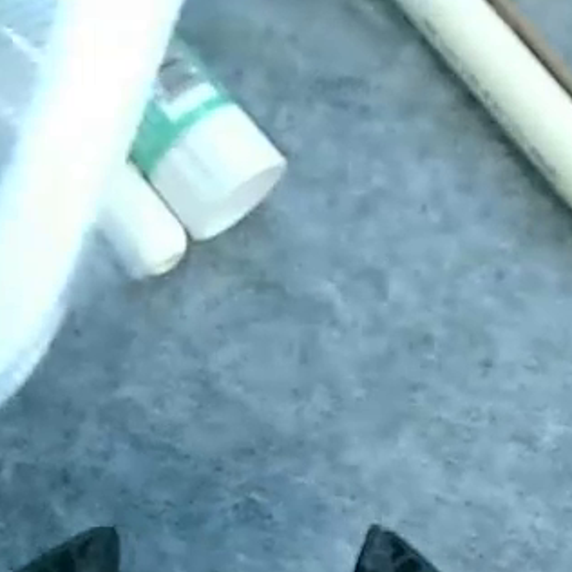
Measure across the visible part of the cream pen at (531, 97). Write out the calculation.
True size: about 1.5 cm
Edge pixels: (498, 126), (566, 69)
Apparent size = sqrt((566 - 498)^2 + (126 - 69)^2) = 89 px
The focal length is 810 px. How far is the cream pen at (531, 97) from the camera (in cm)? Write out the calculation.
Distance from the camera = focal length * true size / apparent size = 810 * 1.5 / 89 = 13.7 cm
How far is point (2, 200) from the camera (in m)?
0.09
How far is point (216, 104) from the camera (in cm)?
13.0
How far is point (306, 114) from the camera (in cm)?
14.7
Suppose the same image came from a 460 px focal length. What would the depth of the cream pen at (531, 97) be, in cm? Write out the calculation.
Distance from the camera = focal length * true size / apparent size = 460 * 1.5 / 89 = 7.8 cm
